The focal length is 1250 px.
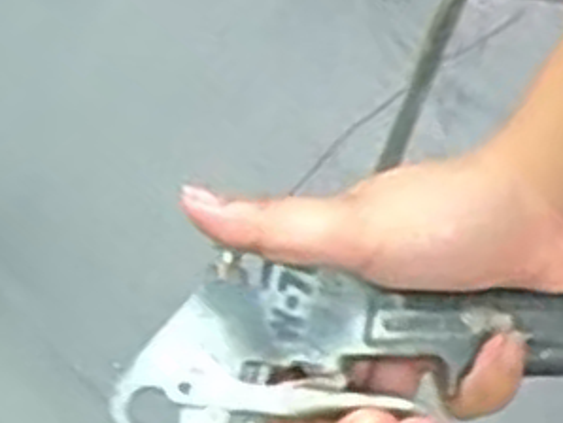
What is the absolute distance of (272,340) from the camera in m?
0.400

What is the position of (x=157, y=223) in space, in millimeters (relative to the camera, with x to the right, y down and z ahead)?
(-137, 14, 1400)

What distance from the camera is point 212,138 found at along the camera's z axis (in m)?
1.420

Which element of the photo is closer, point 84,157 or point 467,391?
point 467,391

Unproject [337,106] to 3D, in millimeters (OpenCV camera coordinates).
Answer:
(64, -119, 1432)

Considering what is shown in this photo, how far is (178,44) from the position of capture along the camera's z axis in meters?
1.499

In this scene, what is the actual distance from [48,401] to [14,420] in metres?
0.042

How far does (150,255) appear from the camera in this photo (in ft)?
4.628

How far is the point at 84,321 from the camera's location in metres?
1.418

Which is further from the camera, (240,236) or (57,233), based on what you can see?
(57,233)

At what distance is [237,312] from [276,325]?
0.044ft

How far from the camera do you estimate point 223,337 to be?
1.312 ft

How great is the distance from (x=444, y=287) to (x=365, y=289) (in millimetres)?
26

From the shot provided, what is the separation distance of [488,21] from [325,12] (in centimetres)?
18.7

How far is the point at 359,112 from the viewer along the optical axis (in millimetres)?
1428

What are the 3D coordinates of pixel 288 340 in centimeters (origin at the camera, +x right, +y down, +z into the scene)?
(0.2, 4.2, 40.0)

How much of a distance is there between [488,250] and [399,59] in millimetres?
1067

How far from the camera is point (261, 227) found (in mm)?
397

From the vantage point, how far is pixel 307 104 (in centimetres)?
143.0

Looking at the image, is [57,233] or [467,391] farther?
[57,233]

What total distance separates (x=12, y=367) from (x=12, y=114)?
31.8 cm
